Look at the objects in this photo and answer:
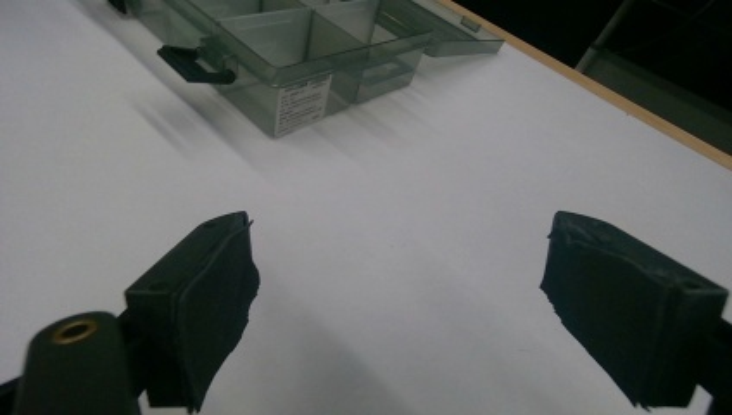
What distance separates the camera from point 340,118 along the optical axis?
22.6cm

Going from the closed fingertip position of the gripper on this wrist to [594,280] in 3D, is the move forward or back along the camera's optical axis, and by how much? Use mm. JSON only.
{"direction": "back", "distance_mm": 35}

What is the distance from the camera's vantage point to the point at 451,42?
0.27 meters

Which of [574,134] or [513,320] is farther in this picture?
[574,134]

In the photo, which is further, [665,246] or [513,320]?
[665,246]

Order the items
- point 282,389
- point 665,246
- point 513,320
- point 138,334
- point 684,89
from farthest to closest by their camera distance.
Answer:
point 684,89 > point 665,246 > point 513,320 > point 282,389 > point 138,334

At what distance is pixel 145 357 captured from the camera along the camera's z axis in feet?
0.20

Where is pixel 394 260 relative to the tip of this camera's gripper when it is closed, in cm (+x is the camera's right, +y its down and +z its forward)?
(0.4, 1.7, 5.4)

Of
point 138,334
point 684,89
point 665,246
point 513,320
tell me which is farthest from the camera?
point 684,89

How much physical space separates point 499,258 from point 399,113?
4.55 inches

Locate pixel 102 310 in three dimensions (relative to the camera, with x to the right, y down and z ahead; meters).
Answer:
(-0.087, 0.034, 0.123)

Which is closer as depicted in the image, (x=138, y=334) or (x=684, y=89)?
(x=138, y=334)

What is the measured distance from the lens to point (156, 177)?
164mm

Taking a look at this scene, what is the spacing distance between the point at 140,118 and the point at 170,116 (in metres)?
0.01

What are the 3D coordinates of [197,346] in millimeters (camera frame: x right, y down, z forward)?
(-29, 24, 65)

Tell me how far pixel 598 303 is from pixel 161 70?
0.776ft

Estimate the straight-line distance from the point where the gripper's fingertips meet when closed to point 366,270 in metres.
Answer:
0.05

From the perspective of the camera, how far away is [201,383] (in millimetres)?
66

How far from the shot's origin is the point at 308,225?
167 mm

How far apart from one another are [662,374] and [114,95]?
0.773 ft

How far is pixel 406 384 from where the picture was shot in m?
0.13

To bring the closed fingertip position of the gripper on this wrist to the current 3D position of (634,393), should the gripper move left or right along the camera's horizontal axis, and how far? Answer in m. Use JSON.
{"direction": "right", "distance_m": 0.041}

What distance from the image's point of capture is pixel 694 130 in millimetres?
1386

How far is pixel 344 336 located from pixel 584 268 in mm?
86

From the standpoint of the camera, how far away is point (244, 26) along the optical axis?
19.5 centimetres

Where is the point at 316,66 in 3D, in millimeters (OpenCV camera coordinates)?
(-24, -69, 183)
